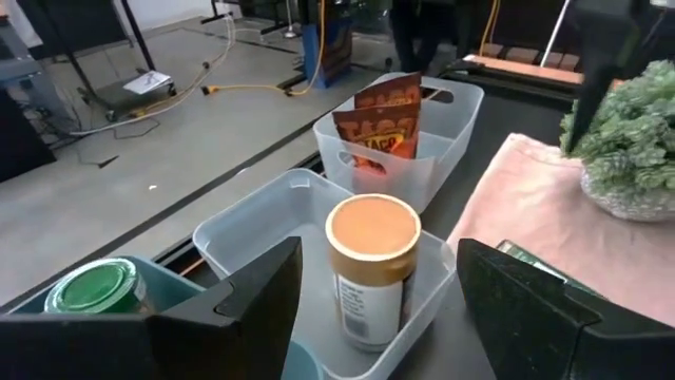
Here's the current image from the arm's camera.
1. Can you tell how far the spot at pixel [224, 223] is from the camera?
a) 0.15 m
b) 0.60 m
c) 0.30 m
c) 0.30 m
2. Estimate the extra distance from the camera to the spot at pixel [507, 17] compared with the spot at pixel [483, 298].
a) 23.80 m
b) 5.15 m
c) 11.07 m
d) 2.39 m
d) 2.39 m
3. The orange-lidded jar near [371, 267] vs the spot at pixel [526, 106], which is nearer the lens?
a) the orange-lidded jar near [371, 267]
b) the spot at pixel [526, 106]
a) the orange-lidded jar near [371, 267]
4. Depth reading at the spot at pixel [366, 57]?
a) 3.25 m
b) 1.82 m
c) 1.02 m
a) 3.25 m
5. What depth does the camera see the spot at pixel [307, 151] at?
a) 2.05 m
b) 1.42 m
a) 2.05 m
